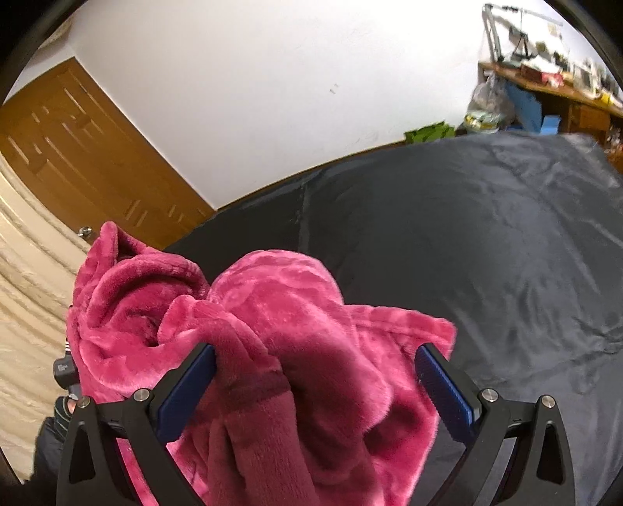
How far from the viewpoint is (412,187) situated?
0.27 meters

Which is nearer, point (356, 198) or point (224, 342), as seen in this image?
point (224, 342)

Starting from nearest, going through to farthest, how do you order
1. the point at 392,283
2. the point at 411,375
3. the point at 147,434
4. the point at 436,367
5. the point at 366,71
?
the point at 147,434 → the point at 436,367 → the point at 411,375 → the point at 392,283 → the point at 366,71

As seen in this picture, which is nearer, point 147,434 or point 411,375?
point 147,434

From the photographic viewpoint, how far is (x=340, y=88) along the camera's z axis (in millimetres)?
906

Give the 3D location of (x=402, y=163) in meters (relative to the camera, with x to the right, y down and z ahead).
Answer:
(0.132, -0.156, 0.304)

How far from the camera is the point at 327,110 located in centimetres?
100.7

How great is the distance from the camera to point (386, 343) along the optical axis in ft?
0.58

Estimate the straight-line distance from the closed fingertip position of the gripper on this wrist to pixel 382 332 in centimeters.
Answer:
7.8

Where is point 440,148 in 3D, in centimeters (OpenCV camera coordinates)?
(19.6, -18.6, 28.8)

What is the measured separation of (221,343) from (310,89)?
1209 millimetres

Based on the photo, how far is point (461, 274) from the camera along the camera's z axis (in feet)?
0.64

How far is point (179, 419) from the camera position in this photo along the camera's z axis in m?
0.07

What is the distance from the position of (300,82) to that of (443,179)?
1.01m

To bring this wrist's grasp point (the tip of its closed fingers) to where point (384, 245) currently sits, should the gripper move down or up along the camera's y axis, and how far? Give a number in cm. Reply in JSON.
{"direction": "up", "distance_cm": 6.4}

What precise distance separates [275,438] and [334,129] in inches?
51.62

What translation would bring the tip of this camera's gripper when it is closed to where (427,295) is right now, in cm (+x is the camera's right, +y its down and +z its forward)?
(10.6, -1.4, 7.2)

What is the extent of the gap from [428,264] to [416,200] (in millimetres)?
92

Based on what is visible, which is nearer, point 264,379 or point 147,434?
point 147,434

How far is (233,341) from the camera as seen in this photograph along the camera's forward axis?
0.11 meters

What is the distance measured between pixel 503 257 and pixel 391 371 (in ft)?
0.52

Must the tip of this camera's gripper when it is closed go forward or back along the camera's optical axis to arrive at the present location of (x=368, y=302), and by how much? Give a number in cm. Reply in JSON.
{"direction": "forward", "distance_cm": 9.7}

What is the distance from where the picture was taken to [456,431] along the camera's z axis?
6.1 cm

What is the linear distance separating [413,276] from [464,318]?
6.6 cm

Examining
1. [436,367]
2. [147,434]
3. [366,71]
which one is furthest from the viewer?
[366,71]

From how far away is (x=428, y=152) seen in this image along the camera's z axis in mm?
293

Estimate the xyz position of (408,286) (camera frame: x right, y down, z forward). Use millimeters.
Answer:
(93, 14, 215)
